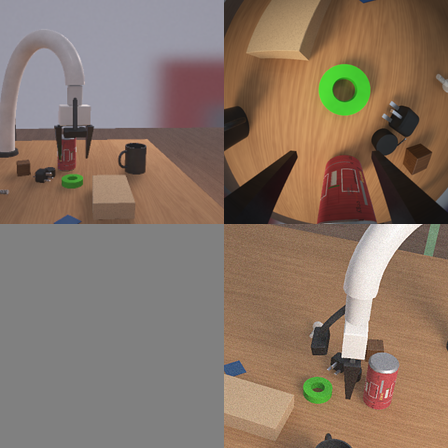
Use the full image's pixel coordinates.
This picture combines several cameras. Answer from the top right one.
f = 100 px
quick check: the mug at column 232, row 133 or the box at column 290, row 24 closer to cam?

box

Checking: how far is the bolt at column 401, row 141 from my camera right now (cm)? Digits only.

15.8

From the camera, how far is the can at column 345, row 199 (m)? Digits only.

0.078

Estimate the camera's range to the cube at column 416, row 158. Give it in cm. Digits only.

12.5

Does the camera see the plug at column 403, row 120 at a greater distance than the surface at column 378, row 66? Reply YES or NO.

NO

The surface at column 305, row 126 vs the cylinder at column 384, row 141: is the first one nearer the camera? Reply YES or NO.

NO

